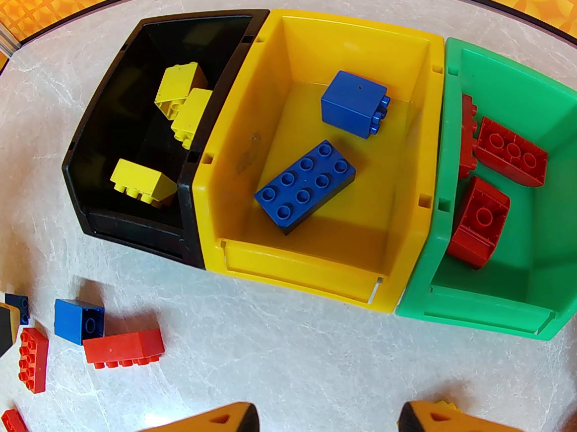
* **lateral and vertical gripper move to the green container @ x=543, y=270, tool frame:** 161 millimeters to the right; 26 millimeters down
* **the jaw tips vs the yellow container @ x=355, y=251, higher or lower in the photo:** lower
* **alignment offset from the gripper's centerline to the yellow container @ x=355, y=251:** 22 millimeters to the right; 25 millimeters down
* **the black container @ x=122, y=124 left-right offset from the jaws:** 163 millimeters to the left
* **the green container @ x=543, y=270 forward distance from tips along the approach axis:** 114 millimeters
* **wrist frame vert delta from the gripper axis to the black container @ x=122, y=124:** 70 millimeters up
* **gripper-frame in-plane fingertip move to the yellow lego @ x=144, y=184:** 129 millimeters to the left; 25 millimeters up
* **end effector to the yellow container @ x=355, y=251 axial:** 143 millimeters
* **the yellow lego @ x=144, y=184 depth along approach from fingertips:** 152 millimeters
